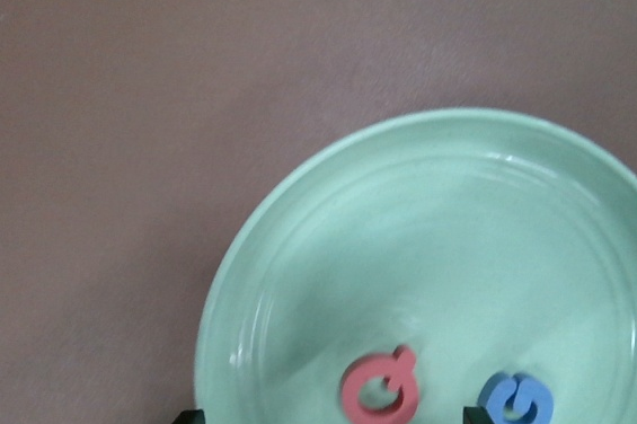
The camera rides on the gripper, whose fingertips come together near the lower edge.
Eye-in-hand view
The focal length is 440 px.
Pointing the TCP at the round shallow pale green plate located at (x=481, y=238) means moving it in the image up.
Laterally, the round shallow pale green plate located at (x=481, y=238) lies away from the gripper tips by 6.1 cm to the right.
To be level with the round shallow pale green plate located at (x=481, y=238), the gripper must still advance 2.5 cm.
